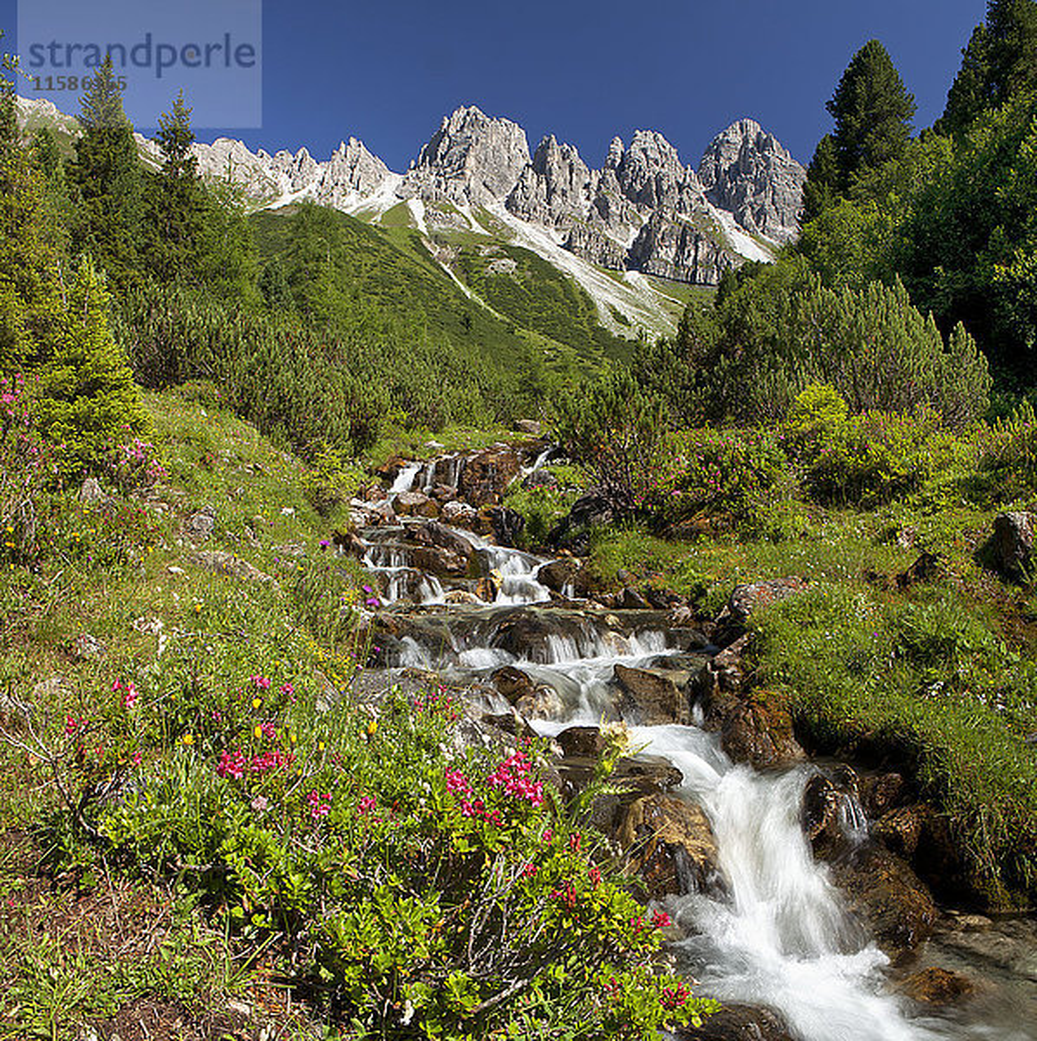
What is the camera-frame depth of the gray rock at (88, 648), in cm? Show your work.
Edge pixels: (71, 647), (104, 647)
Physical span parallel to the image plane ≈ 28.6 cm
Span in pixels = 104 - 71 = 33 px
Focal length ≈ 610 px
Distance from the camera = focal length × physical span / span in pixels = 610 × 28.6 / 33 = 528.7 cm
